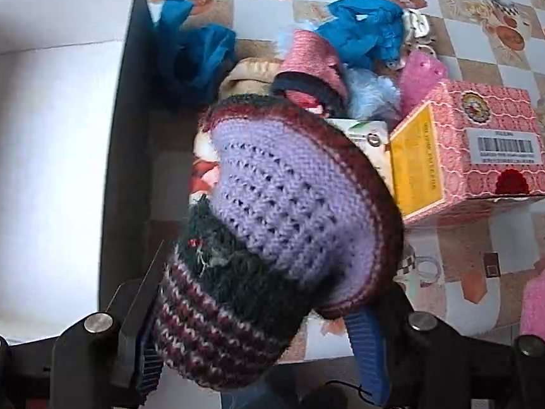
line length the blue non-woven cloth at (364, 31) to the knitted hat at (298, 227): 30.9 cm.
the white box at (21, 202) depth: 30.7 cm.
closer: the knitted hat at (298, 227) or the blue non-woven cloth at (364, 31): The knitted hat.
